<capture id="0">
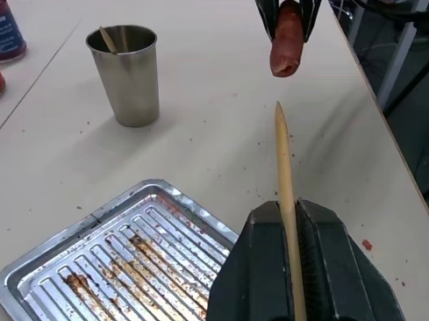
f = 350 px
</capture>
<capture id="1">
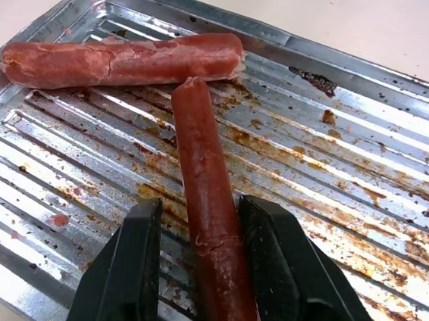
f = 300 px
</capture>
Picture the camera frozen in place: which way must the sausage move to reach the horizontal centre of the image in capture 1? Right
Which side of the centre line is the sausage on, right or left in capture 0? Right
